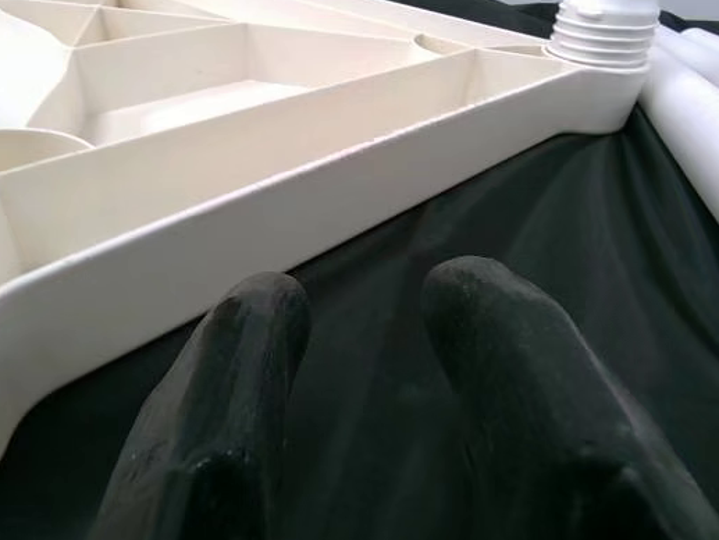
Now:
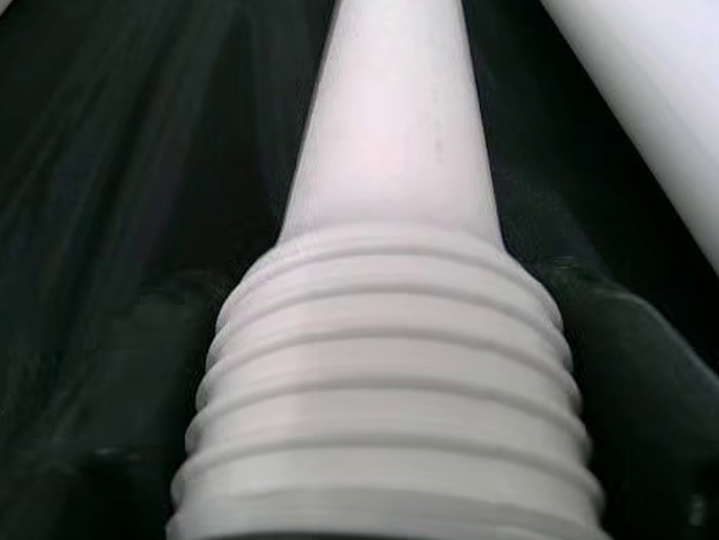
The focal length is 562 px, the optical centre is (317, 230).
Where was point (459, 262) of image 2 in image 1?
out of view
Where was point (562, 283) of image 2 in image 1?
on the gripper
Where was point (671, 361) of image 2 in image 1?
on the gripper
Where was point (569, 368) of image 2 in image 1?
out of view
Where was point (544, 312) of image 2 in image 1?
out of view
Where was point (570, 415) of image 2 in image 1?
out of view
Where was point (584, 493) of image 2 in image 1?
out of view
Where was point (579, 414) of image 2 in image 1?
out of view
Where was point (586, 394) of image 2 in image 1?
out of view
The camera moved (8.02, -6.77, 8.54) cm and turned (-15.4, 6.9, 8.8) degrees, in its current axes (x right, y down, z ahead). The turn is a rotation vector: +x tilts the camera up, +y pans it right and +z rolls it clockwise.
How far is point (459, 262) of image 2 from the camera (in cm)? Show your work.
Match in image 1: out of view, so can't triangulate
Depth by eye ≈ 6.4 cm
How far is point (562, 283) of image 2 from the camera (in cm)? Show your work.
Match in image 1: it moves with the camera, so can't triangulate
Depth by eye ≈ 7.7 cm
